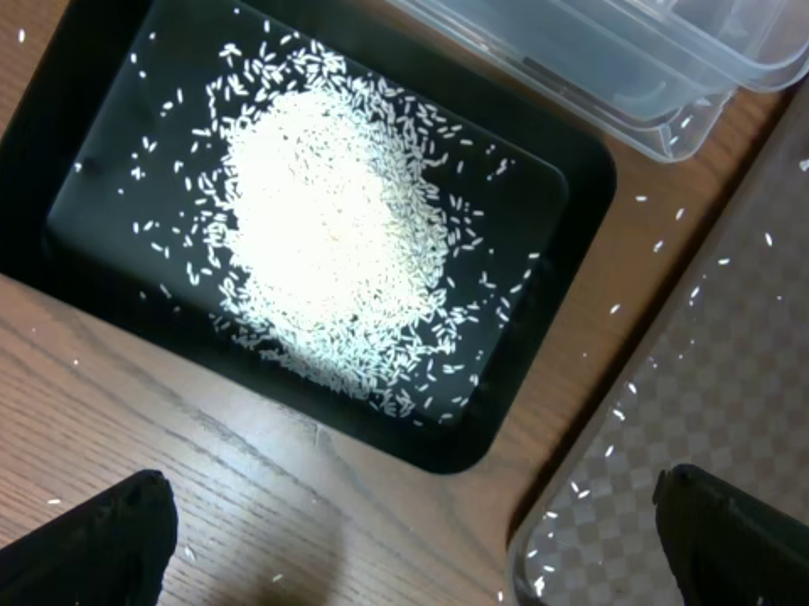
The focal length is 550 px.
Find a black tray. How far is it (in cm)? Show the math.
Location: (54, 238)
Edges: (36, 73), (553, 315)
Apparent span = √((553 - 36)² + (315 - 73)²) = 571 px
Real span ≈ 28.0 cm
Distance = focal length × real span / apparent span = 550 × 28.0 / 571 = 27.0 cm
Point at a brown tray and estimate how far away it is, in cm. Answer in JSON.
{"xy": [742, 398], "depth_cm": 32.0}
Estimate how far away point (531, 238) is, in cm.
30.8
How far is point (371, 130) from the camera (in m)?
0.298
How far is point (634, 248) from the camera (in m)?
0.314
